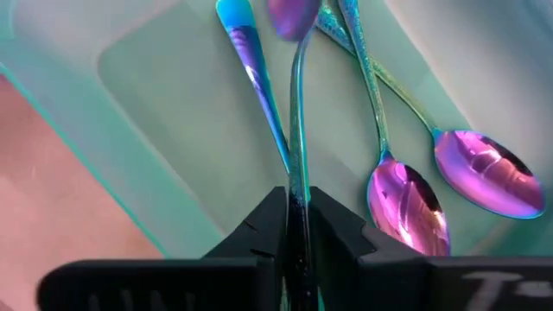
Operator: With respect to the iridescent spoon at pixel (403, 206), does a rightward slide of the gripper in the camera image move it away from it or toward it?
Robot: Toward it
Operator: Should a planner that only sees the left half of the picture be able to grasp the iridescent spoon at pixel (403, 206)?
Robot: No
